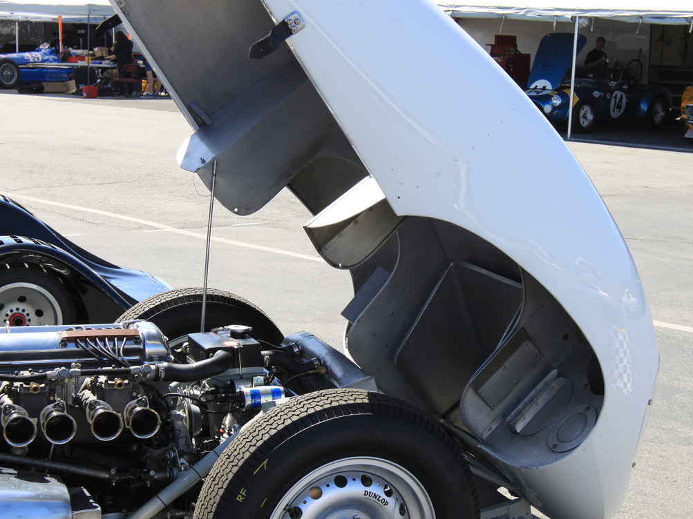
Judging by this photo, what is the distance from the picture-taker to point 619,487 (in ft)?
10.6

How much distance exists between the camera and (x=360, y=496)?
3.03 meters

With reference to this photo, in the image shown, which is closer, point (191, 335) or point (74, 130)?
point (191, 335)

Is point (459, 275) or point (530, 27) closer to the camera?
point (459, 275)

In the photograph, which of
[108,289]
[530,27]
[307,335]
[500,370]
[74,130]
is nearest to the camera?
[500,370]

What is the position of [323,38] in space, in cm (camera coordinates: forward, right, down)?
(293, -7, -66)

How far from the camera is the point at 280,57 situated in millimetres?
3850

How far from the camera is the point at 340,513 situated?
304 cm

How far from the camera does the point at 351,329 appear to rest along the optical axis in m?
4.01

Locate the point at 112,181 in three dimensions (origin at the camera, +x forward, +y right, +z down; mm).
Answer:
(13450, -3170, -1060)

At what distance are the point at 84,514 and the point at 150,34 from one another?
175cm

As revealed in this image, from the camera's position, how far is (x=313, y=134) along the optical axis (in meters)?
3.75

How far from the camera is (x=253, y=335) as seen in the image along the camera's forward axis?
4.50 metres

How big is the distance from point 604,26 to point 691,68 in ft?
9.78

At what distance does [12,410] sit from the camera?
10.1 feet

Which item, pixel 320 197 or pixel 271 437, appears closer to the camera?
pixel 271 437

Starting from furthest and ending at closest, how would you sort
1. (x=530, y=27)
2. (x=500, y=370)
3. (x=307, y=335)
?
(x=530, y=27) → (x=307, y=335) → (x=500, y=370)

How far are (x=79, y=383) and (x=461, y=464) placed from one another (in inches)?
50.2

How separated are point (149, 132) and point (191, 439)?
17.4 metres

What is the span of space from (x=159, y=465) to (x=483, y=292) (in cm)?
150

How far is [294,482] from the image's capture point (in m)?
2.94

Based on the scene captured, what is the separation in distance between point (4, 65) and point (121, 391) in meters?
30.4

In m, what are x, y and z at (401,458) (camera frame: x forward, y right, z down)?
(3.01, 0.17, 0.62)
